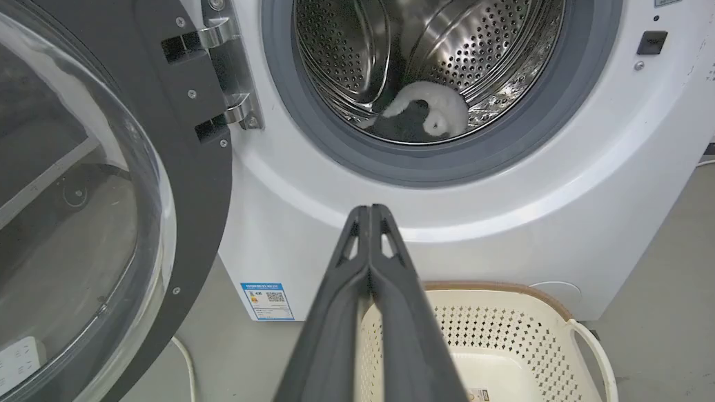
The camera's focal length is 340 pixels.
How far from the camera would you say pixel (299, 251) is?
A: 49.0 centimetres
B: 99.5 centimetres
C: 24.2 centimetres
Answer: A
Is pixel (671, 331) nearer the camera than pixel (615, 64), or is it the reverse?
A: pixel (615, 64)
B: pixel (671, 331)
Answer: A
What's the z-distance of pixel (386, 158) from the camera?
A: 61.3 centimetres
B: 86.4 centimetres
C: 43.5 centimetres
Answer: C
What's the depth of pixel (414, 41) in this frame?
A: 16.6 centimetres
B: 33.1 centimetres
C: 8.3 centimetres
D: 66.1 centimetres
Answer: D
